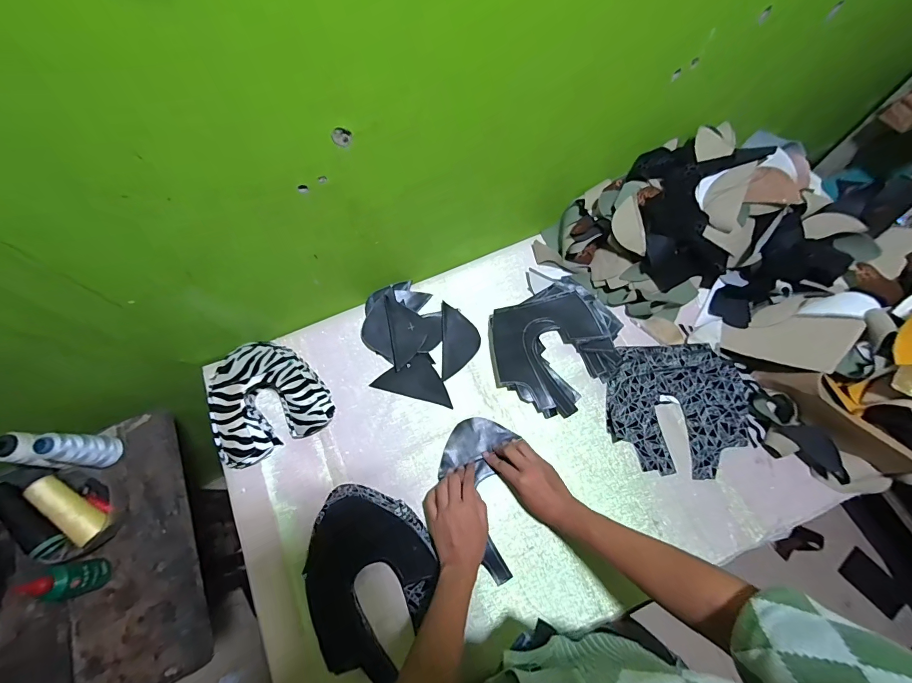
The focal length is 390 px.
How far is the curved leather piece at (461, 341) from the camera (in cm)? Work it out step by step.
Endpoints: (443, 301), (443, 381)
Real span ≈ 13.9 cm
Apparent span = 381 - 301 = 80 px
Depth = focal length * real span / apparent span = 390 * 13.9 / 80 = 67.8 cm
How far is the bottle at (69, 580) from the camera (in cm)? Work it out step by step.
Endpoints: (14, 591), (111, 565)
Real span ≈ 13.6 cm
Apparent span = sqrt((111 - 14)^2 + (591 - 565)^2) = 100 px
Depth = focal length * real span / apparent span = 390 * 13.6 / 100 = 53.0 cm
